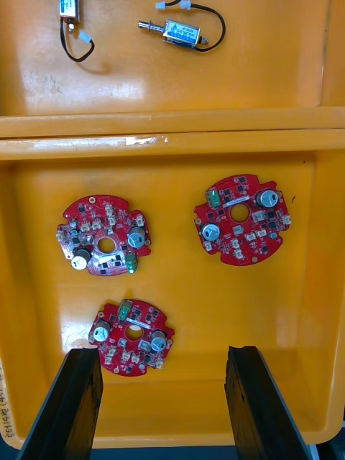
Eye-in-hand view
(1) Down or up in the picture: which way must the yellow bin at (277, 91) go to end up at the red circuit board at (114, 336)?
Solution: down
(2) Which direction, right or left, would a robot push the red circuit board at (114, 336) to get it to the yellow bin at (277, 91)?
Solution: right
(3) With the gripper camera view in mind, would the red circuit board at (114, 336) be narrower than 20 centimeters?
Solution: Yep
